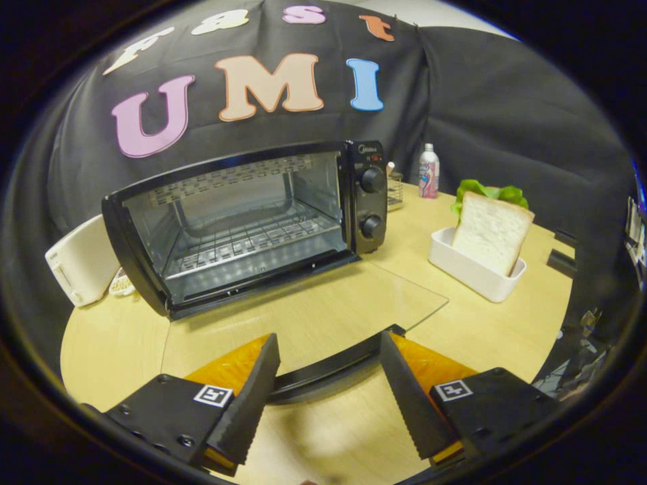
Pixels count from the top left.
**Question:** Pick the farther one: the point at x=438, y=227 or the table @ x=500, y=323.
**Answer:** Of the point at x=438, y=227 and the table @ x=500, y=323, the more distant from the viewpoint is the point at x=438, y=227.

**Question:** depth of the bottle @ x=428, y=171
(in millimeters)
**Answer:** In this image, the depth of the bottle @ x=428, y=171 is roughly 589 millimeters.

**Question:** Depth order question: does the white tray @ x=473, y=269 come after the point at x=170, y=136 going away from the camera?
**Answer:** No

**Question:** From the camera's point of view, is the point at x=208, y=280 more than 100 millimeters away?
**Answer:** Yes

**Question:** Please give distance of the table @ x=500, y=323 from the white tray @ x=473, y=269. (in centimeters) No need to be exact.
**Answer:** The Euclidean distance from the table @ x=500, y=323 to the white tray @ x=473, y=269 measures 9 centimeters.

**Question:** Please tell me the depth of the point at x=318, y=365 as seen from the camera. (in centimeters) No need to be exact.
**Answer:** The point at x=318, y=365 appears at a camera distance of 15 centimeters.

